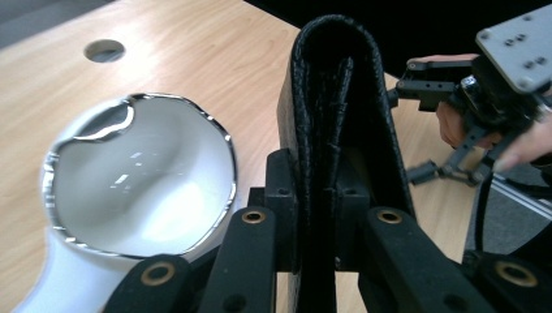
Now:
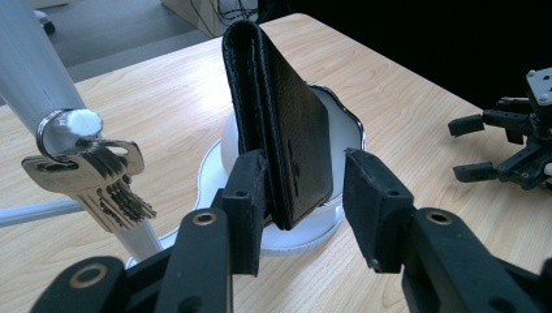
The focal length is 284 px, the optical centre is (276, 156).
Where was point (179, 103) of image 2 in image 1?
[20, 124]
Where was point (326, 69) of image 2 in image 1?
[216, 47]
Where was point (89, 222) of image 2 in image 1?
out of view
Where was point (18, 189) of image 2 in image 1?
out of view
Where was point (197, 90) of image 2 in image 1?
[46, 101]
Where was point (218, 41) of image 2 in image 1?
[73, 24]
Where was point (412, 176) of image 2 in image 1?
hidden
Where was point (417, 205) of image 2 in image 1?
hidden
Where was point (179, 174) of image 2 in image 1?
[23, 225]
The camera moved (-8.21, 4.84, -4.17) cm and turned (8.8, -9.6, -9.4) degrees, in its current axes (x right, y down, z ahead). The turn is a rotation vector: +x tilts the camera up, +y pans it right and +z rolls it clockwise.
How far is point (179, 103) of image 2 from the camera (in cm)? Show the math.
Same point in image 1: (20, 124)
Lens distortion: small
Without the rotation = (20, 124) rotated by (-8.8, 9.6, 9.4) degrees = (102, 136)
Parallax in x = 102 - 179 = -77 px
Pixels from centre = 102 - 276 = -174 px
Depth = (focal length * move right - pixels from centre * move ahead) / parallax = (284 * (-8.21) - (-174) * (-4.17)) / (-77) = (-2331.64 - 725.58) / (-77) = -3057.22 / (-77) = 39.7 cm
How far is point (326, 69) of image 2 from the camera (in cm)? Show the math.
Same point in image 1: (216, 47)
Lens distortion: small
Without the rotation = (216, 47) rotated by (-8.8, 9.6, 9.4) degrees = (280, 92)
Parallax in x = 280 - 326 = -46 px
Pixels from centre = 280 - 276 = 4 px
Depth = (focal length * move right - pixels from centre * move ahead) / parallax = (284 * (-8.21) - 4 * (-4.17)) / (-46) = (-2331.64 - (-16.68)) / (-46) = -2314.96 / (-46) = 50.3 cm
